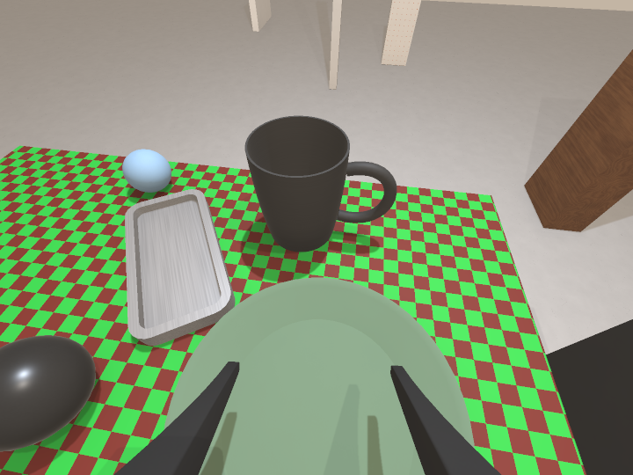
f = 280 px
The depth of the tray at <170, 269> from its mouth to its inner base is 0.008 m.
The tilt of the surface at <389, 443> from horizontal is 0°.
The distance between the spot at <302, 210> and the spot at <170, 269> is 0.124 m.
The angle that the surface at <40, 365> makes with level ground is 39°.
